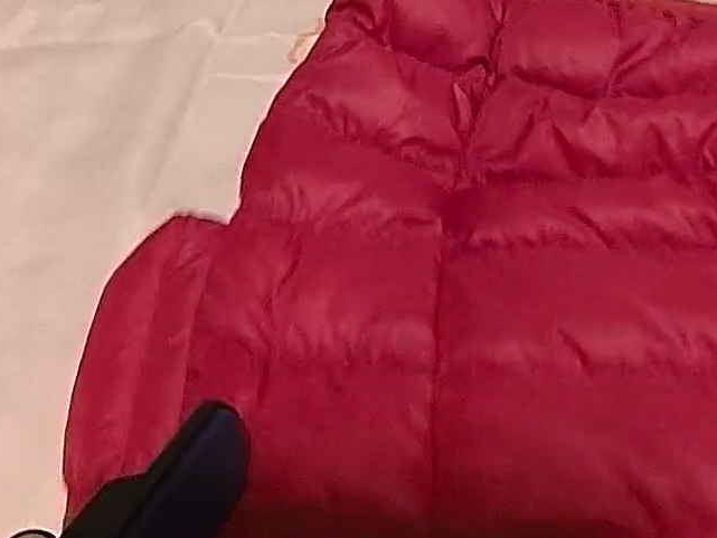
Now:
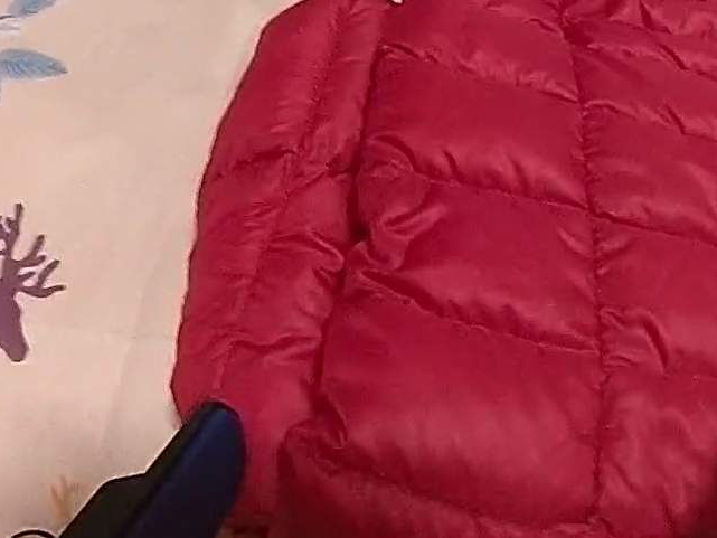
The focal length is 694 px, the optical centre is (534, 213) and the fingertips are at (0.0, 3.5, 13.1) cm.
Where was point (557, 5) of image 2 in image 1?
[456, 147]
